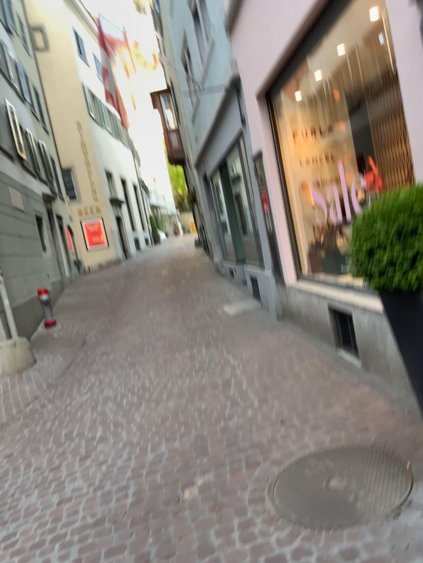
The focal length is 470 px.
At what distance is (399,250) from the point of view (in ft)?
5.71

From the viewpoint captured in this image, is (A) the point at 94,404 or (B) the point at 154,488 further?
(A) the point at 94,404

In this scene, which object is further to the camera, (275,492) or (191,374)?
(191,374)

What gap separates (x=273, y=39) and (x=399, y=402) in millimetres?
3105

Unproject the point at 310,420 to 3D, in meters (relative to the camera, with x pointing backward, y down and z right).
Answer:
(-3.09, 0.95, 0.66)

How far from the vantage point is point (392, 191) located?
6.04 feet

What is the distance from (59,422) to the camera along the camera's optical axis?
14.7 feet

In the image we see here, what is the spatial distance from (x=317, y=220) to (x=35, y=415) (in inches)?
138

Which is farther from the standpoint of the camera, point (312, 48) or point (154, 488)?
point (312, 48)

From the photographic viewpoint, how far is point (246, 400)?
370cm

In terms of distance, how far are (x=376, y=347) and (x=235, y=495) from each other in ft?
4.79

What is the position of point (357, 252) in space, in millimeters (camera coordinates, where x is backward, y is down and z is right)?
(-1927, -92, 599)

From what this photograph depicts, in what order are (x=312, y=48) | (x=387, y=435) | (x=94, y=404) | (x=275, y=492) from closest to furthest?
(x=275, y=492) → (x=387, y=435) → (x=312, y=48) → (x=94, y=404)

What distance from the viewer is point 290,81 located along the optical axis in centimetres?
453

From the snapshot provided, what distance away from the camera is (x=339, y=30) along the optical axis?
3420mm

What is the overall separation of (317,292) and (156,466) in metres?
2.25

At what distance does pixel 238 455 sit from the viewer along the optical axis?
289cm

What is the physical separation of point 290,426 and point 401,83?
6.93 ft

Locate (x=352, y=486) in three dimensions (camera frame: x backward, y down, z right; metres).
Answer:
(-2.30, 1.03, 0.69)

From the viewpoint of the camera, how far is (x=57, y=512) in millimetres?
2814

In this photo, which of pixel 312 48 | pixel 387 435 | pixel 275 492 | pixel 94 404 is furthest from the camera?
pixel 94 404

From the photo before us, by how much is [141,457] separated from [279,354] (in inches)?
73.2

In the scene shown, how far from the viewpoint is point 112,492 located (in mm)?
2850
